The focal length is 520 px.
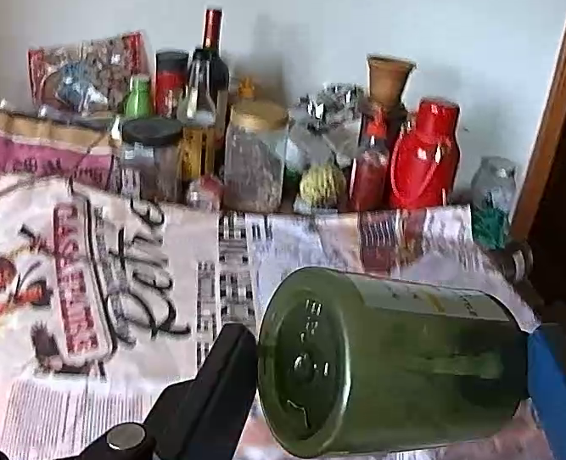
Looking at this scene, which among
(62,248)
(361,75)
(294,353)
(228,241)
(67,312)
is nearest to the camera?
(294,353)

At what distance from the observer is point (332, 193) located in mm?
820

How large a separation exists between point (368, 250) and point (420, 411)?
65.6 centimetres

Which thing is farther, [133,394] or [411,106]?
[411,106]

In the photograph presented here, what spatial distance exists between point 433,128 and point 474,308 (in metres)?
0.68

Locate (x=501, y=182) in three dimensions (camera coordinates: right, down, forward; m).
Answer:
(0.499, -0.109, 1.118)

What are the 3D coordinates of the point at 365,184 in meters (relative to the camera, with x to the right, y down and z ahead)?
(0.132, -0.073, 0.833)

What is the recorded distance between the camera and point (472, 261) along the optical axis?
0.74 m

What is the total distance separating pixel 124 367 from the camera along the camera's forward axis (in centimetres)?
52.3

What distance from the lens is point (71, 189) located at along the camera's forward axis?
68.7 cm

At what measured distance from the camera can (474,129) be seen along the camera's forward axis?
3.701 feet

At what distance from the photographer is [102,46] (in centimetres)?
93.0

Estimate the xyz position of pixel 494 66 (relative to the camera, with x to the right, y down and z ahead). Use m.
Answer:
(0.460, -0.365, 1.050)

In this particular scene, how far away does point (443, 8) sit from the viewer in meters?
0.97

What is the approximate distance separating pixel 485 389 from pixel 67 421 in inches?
18.09

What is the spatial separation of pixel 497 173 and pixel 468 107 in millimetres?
168

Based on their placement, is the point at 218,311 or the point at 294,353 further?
the point at 218,311

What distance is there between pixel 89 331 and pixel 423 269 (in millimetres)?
452

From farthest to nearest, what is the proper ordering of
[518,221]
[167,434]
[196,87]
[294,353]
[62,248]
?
[518,221], [196,87], [62,248], [294,353], [167,434]

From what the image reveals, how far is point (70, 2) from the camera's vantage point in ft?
2.90

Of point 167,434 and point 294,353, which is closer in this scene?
point 167,434

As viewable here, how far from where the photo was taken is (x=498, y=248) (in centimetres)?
105.9

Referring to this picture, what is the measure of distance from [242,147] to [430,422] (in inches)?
27.26
